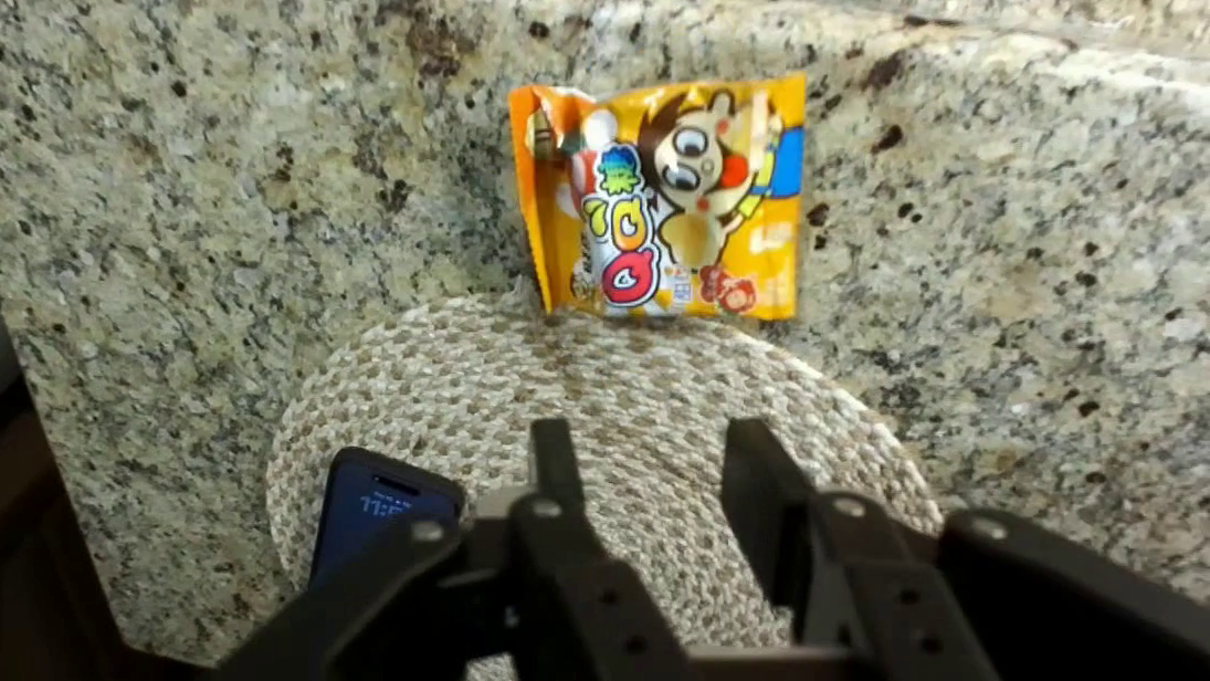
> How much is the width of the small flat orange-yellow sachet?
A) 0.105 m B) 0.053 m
A
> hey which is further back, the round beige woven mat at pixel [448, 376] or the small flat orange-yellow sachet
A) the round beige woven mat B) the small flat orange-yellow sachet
A
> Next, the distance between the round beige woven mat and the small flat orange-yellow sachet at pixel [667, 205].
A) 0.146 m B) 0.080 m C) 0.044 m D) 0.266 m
A
